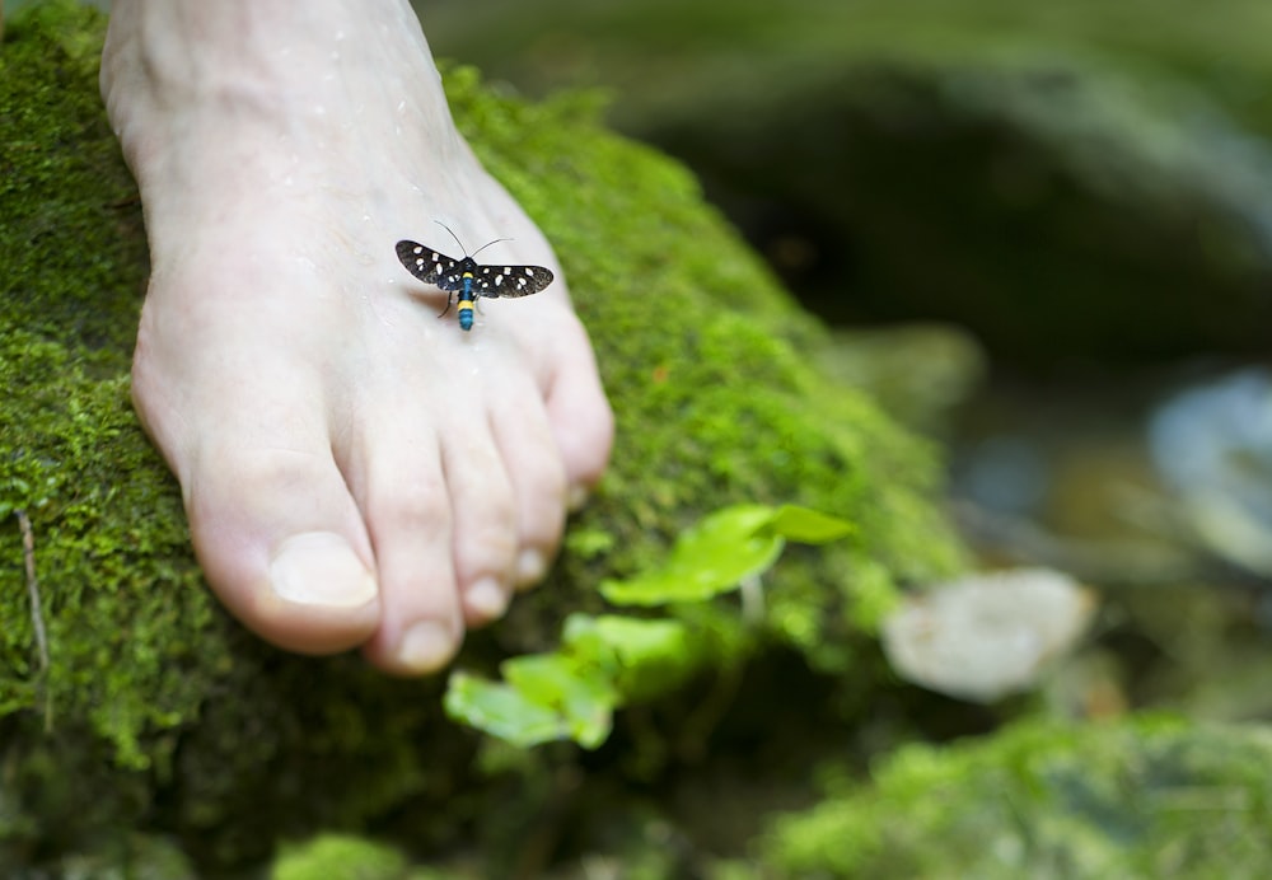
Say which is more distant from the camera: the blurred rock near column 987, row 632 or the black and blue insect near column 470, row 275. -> blurred rock
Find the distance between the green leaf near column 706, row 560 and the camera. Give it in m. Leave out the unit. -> 0.298
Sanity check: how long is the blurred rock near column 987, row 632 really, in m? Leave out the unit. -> 0.051
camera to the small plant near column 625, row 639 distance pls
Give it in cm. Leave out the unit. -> 29.5
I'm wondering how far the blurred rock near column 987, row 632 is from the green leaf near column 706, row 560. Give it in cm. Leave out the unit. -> 7.9
